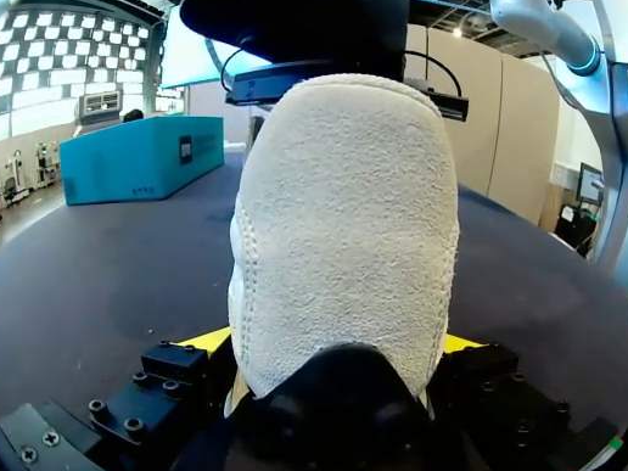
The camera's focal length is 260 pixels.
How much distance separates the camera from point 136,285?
About 17.2 cm.
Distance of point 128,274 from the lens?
I'd say 18.4 cm.
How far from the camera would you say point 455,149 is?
I'd say 196.9 cm.
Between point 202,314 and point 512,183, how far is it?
283.6 cm or so.
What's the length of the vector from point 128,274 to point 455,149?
About 242.8 cm.
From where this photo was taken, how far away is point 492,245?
I'd say 25.4 cm.
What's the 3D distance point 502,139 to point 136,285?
Around 270.3 cm.
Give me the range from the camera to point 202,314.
I'd say 15.2 cm.
